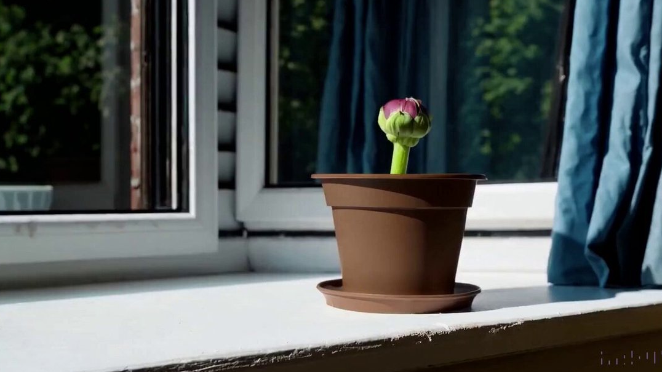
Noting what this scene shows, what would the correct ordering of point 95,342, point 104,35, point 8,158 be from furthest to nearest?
point 8,158, point 104,35, point 95,342

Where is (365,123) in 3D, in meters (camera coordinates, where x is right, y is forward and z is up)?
(0.07, 1.48, 0.13)

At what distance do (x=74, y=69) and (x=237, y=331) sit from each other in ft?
10.9

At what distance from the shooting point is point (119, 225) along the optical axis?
1037 millimetres

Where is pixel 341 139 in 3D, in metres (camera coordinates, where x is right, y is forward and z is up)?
(0.02, 1.54, 0.10)

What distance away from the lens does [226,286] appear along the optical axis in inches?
38.6

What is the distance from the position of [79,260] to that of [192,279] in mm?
168

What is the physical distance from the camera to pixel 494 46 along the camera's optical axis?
2.98 m

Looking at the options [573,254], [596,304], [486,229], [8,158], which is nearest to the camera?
[596,304]

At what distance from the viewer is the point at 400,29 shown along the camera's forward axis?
1626mm

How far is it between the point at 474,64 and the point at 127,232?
1792mm

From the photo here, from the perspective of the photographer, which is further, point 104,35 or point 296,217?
point 104,35

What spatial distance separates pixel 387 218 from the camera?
71 cm

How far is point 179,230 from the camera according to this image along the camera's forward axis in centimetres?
110

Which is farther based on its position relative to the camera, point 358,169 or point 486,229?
point 358,169

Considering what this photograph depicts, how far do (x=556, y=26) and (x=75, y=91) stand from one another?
2329 mm

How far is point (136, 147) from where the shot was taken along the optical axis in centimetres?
143

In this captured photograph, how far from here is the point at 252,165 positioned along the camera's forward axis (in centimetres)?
123

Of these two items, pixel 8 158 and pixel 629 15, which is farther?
pixel 8 158

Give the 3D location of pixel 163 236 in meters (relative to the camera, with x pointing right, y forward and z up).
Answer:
(-0.26, 1.09, -0.08)

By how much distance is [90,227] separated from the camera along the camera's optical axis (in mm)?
1003

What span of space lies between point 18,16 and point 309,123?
2985 millimetres

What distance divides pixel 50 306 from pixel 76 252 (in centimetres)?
21
